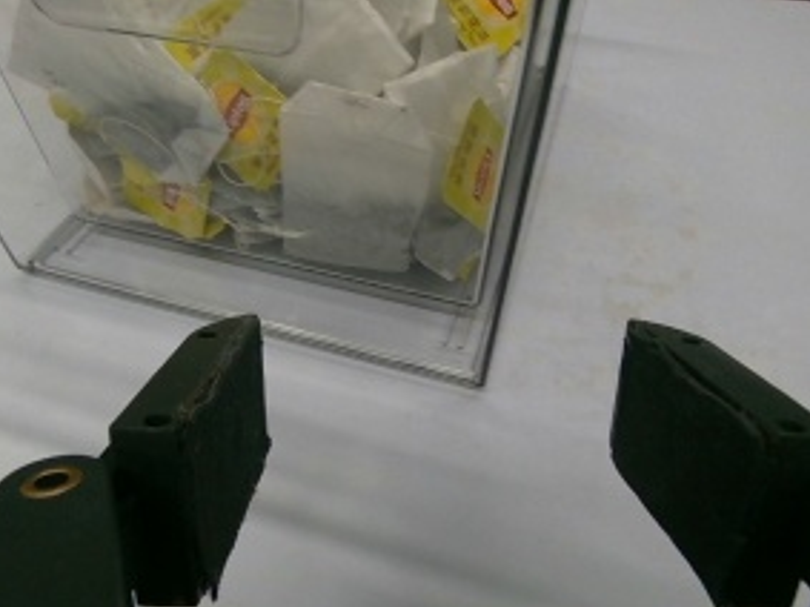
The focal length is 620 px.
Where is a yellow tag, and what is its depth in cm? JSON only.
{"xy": [470, 176], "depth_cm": 15.5}
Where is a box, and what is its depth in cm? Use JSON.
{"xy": [236, 156], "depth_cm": 17.1}
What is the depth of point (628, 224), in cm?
22.2
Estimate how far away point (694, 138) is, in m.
0.257
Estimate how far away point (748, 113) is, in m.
0.272
